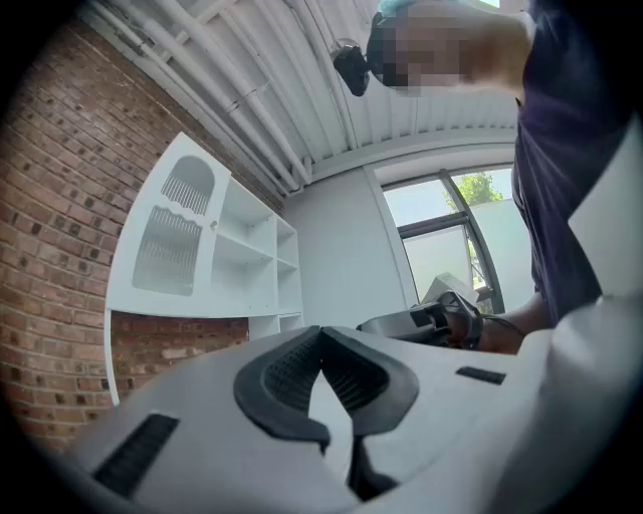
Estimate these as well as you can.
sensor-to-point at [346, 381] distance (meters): 0.08
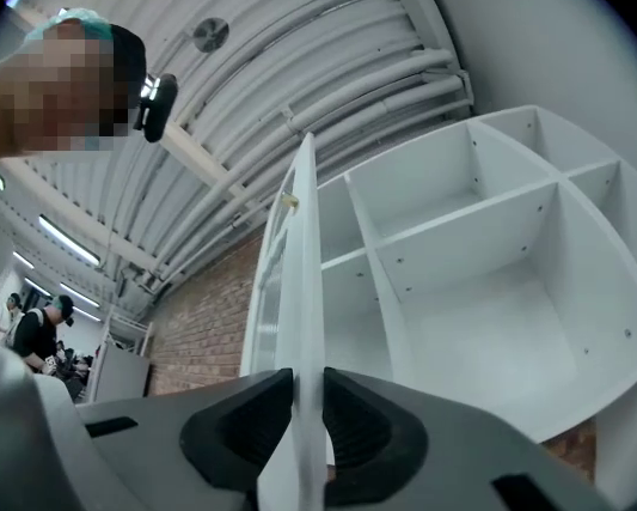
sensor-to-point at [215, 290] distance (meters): 1.27
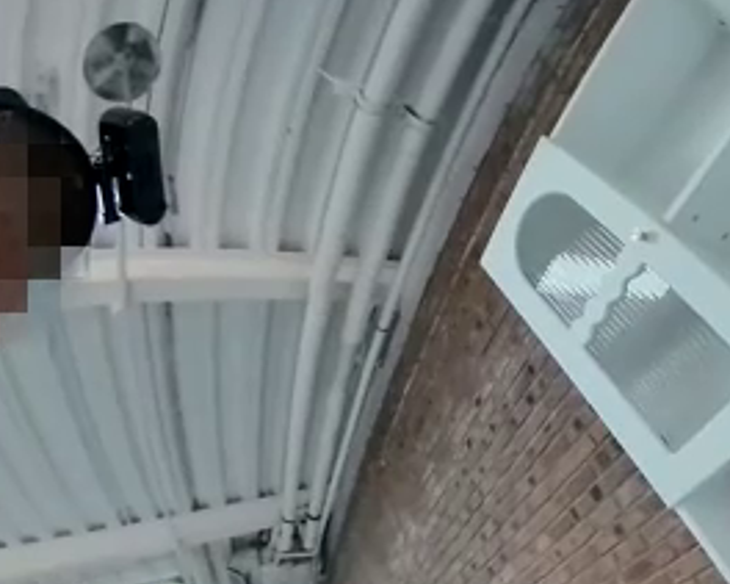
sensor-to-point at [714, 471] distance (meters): 0.38
